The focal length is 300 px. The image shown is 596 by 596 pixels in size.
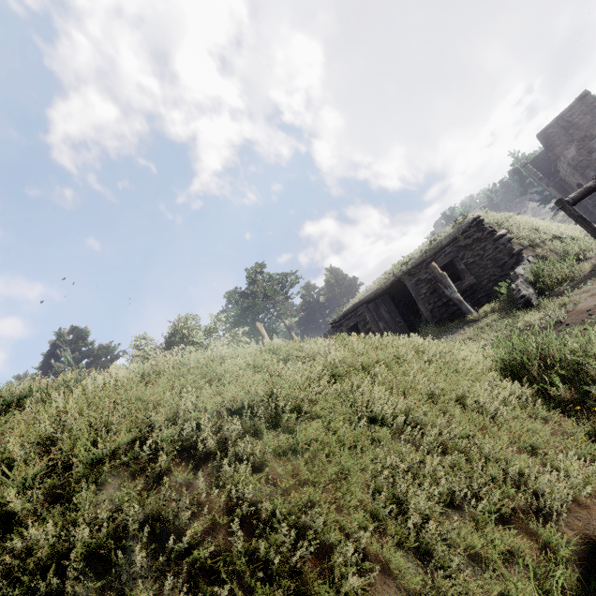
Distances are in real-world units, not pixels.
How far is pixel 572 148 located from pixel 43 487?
96.1 ft

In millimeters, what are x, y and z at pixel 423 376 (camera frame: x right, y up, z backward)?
(1457, -920, -3496)

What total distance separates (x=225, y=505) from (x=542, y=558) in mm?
1935

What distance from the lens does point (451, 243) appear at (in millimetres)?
11211

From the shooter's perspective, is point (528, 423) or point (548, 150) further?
point (548, 150)

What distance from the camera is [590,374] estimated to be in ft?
11.5

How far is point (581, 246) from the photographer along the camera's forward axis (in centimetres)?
946

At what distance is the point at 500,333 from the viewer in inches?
262

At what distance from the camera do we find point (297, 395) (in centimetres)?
285

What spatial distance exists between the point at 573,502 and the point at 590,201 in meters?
31.2

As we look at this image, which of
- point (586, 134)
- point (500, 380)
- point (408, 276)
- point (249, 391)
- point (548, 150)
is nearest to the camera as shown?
point (249, 391)

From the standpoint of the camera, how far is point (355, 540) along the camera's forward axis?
1.76 m

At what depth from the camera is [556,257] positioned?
32.1 feet

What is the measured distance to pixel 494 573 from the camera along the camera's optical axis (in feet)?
5.54

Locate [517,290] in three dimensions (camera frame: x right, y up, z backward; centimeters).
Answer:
(552, 18, -756)

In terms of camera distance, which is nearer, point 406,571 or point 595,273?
point 406,571

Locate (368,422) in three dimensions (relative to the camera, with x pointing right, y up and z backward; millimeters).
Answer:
(636, -1124, -2696)

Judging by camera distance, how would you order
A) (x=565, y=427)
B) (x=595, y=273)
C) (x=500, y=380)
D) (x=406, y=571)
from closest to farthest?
(x=406, y=571) < (x=565, y=427) < (x=500, y=380) < (x=595, y=273)

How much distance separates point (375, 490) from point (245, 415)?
1.15 meters

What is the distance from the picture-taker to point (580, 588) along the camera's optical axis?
1.73 meters

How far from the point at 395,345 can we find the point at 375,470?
2.31 m

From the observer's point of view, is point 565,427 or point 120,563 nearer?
point 120,563

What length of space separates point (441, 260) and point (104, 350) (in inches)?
1389
